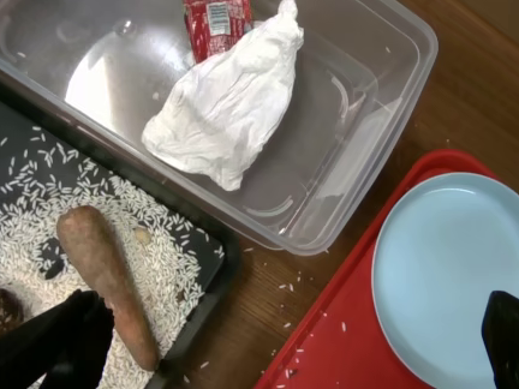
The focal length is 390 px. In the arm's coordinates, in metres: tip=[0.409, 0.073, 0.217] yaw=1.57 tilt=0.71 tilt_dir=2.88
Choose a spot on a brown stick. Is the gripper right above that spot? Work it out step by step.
Brown stick: pixel (106, 274)
Going straight down, the gripper lands at: (235, 277)
Gap right in the image ≈ -0.089 m
Gap up in the image ≈ 0.003 m
Image right, in the arm's axes = (cos(yaw), sin(yaw)) = (cos(1.57), sin(1.57)) = (0.001, 1.000)
Image up, in the arm's axes = (-sin(yaw), cos(yaw)) = (-1.000, 0.001)
Move = gap right × image right + gap up × image up = -0.089 × (0.001, 1.000) + 0.003 × (-1.000, 0.001) = (-0.003, -0.089) m
Goal = tip + move = (0.409, 0.073) + (-0.003, -0.089) = (0.406, -0.016) m
Distance to move = √((-0.003)² + (-0.089)²) = 0.089 m
Lined up (within 0.02 m)? 0.089 ≥ 0.02, so no
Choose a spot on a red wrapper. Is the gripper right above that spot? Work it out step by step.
Red wrapper: pixel (216, 17)
Going straight down, the gripper lands at: (235, 277)
Gap right in the image ≈ -0.026 m
Gap up in the image ≈ 0.206 m
Image right, in the arm's axes = (cos(yaw), sin(yaw)) = (cos(1.57), sin(1.57)) = (0.001, 1.000)
Image up, in the arm's axes = (-sin(yaw), cos(yaw)) = (-1.000, 0.001)
Move = gap right × image right + gap up × image up = -0.026 × (0.001, 1.000) + 0.206 × (-1.000, 0.001) = (-0.206, -0.026) m
Goal = tip + move = (0.409, 0.073) + (-0.206, -0.026) = (0.203, 0.047) m
Distance to move = √((-0.206)² + (-0.026)²) = 0.208 m
Lined up (within 0.02 m)? 0.208 ≥ 0.02, so no
